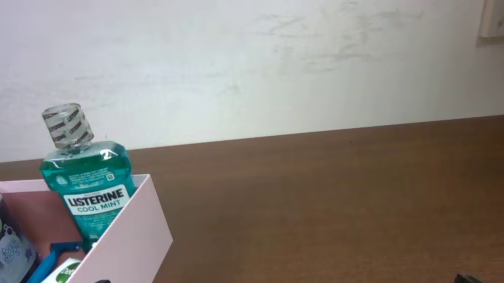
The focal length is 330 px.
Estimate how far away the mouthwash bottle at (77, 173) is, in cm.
31.0
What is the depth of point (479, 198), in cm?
39.4
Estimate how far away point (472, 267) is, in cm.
30.7
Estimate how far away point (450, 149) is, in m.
0.505
